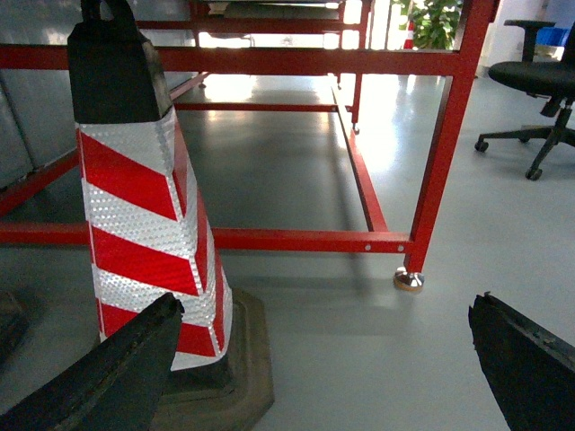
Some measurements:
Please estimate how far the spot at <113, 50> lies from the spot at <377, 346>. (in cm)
Roughly 71.5 cm
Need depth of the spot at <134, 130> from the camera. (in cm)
Roughly 45.3 cm
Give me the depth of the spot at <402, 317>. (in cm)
Roughly 84.9 cm
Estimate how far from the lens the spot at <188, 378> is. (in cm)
Roughly 63.4 cm
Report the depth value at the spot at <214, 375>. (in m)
Roughly 0.638 m
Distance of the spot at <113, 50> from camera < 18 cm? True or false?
False
